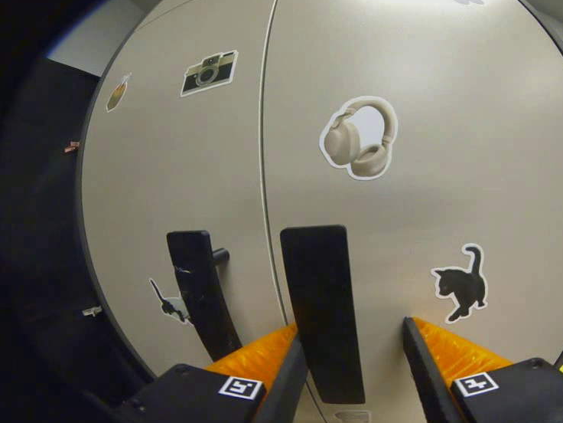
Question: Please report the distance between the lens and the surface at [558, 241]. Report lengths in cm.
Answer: 8.2 cm

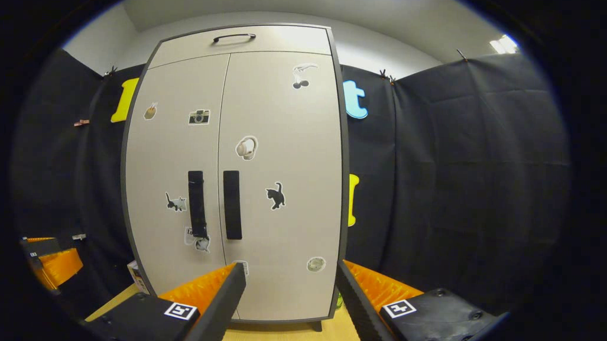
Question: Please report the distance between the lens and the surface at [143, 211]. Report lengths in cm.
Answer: 30.7 cm

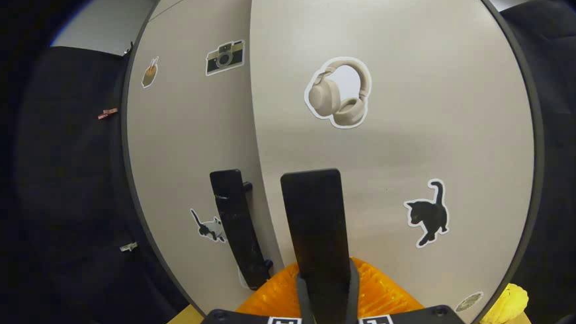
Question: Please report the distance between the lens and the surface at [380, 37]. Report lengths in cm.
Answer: 11.3 cm

